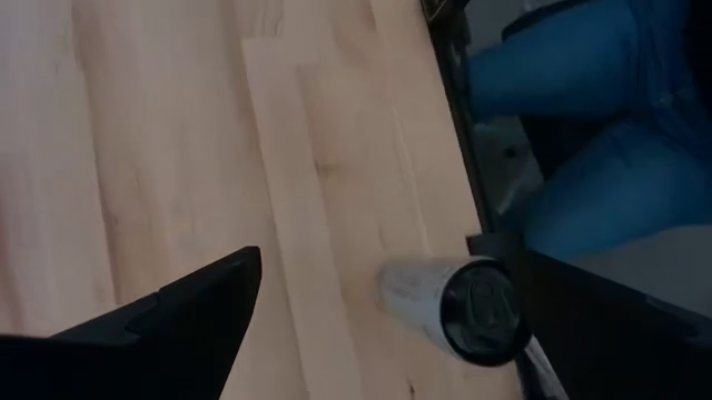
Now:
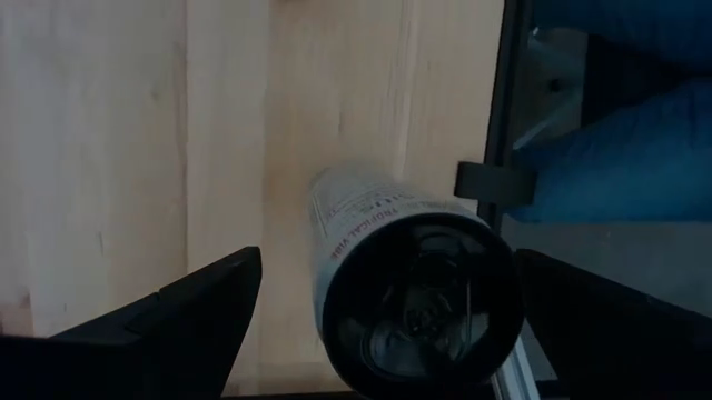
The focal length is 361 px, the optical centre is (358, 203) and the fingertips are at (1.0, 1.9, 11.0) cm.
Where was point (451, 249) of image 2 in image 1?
[486, 277]
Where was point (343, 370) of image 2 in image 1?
[463, 357]
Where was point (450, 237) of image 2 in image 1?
[483, 272]
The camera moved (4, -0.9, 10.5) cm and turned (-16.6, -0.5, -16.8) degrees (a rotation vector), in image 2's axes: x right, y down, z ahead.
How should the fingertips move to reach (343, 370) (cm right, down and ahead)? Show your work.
Same point in image 1: (463, 357)
Lens distortion: small
With the camera's turn undone = (463, 357) rotated by (16.6, 0.5, 16.8) degrees = (427, 267)
Parallax in y = 267 − 370 = -103 px
Pixels from centre = 267 − 203 = 64 px
Depth = (focal length × move down − pixels from centre × move ahead) ÷ parallax = (361 × (-0.9) − 64 × 10.5) ÷ (-103) = (-324.9 − 672) ÷ (-103) = -996.9 ÷ (-103) = 9.7 cm
Right of the camera = (x − centre x) × depth ÷ focal length = (343 − 358) × 9.7 ÷ 361 = -0.4 cm
Down from the camera = (y − centre y) × depth ÷ focal length = (370 − 203) × 9.7 ÷ 361 = 4.5 cm
From the fingertips = (right, down, depth) − fingertips = (-0.4, 4.5, 9.7) − (1.0, 1.9, 11.0) = (-1.4, 2.6, -1.3) cm
Would the fingertips close on that exact spot? no
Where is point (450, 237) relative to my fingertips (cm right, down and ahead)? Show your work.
Same point in image 1: (483, 272)
Lens distortion: small, but the shift is too small to rely on once the turn is undone
Depth by eye ≈ 9.3 cm
Right of the camera = (x − centre x) × depth ÷ focal length = (450 − 358) × 9.3 ÷ 361 = 2.4 cm
Down from the camera = (y − centre y) × depth ÷ focal length = (237 − 203) × 9.3 ÷ 361 = 0.9 cm
From the fingertips = (right, down, depth) − fingertips = (2.4, 0.9, 9.3) − (1.0, 1.9, 11.0) = (1.4, -1.0, -1.7) cm
Would the fingertips close on that exact spot? maybe
